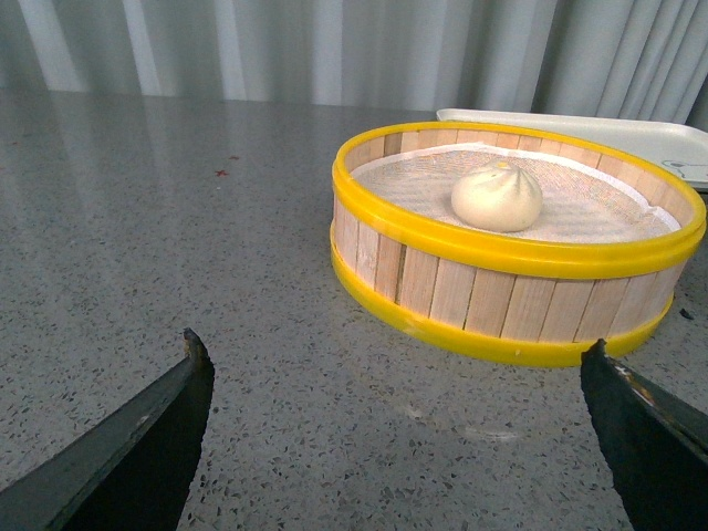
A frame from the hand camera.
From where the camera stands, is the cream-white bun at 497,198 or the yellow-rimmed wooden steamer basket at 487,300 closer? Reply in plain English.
The yellow-rimmed wooden steamer basket, by the look of it.
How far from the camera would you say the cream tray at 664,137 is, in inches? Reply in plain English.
The depth is 25.5 in.
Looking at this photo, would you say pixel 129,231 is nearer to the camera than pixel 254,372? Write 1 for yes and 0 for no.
0
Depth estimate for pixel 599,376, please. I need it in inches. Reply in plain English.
It's about 3.7 in away.
